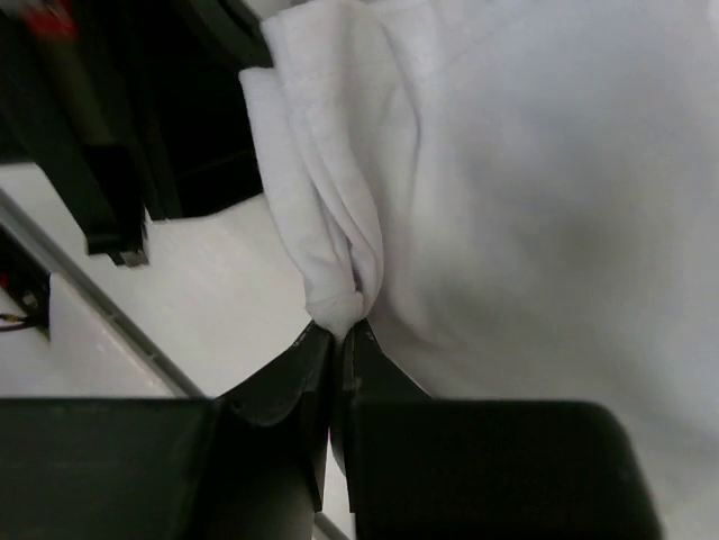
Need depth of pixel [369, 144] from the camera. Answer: Looks like 16.3cm.
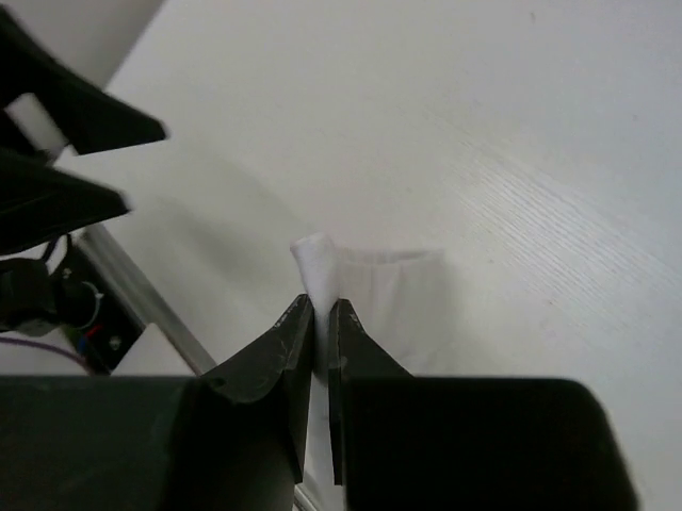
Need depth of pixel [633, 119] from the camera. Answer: Looks like 39.6cm.
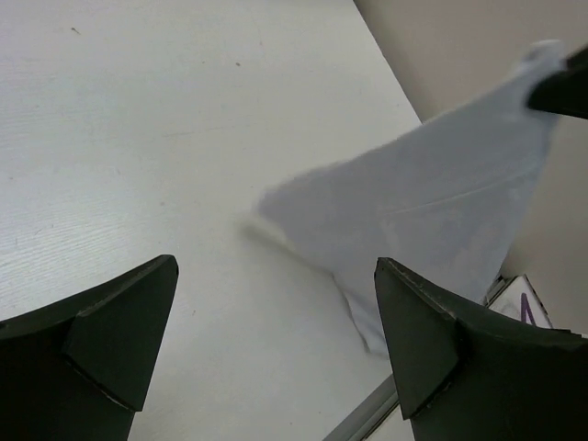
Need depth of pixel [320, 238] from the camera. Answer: Looks like 41.0cm.
